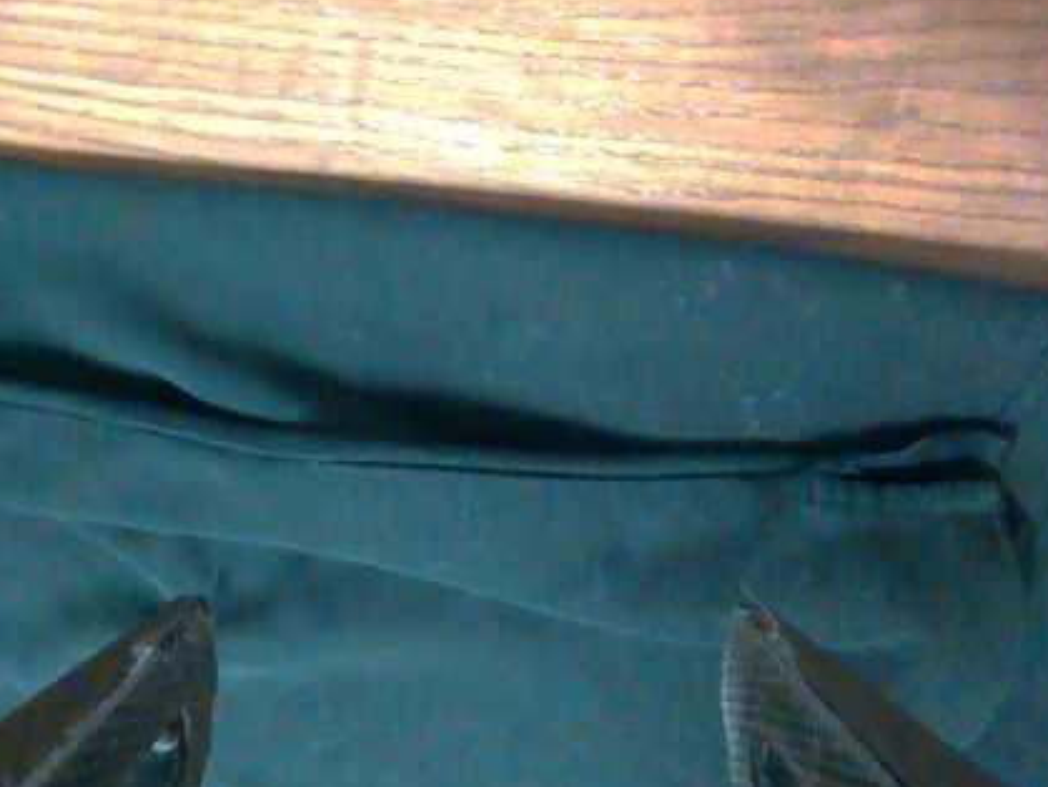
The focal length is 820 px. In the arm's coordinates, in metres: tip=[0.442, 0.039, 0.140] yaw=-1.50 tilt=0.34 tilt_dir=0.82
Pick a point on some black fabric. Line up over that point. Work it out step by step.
Black fabric: at (460, 432)
Where the gripper would land: (595, 400)
Error right in the picture ≈ -0.040 m
Error up in the picture ≈ -0.012 m
Picture right, in the arm's axes = (cos(yaw), sin(yaw)) = (cos(-1.50), sin(-1.50)) = (0.071, -0.997)
Picture up, in the arm's axes = (-sin(yaw), cos(yaw)) = (0.997, 0.071)
Move = error right × picture right + error up × picture up = -0.040 × (0.071, -0.997) + (-0.012) × (0.997, 0.071) = (-0.015, 0.039) m
New position = tip + move = (0.442, 0.039) + (-0.015, 0.039) = (0.427, 0.078) m
Distance to move = √((-0.015)² + 0.039²) = 0.042 m
Lined up to begin with (within 0.02 m)? 0.042 ≥ 0.02, so no
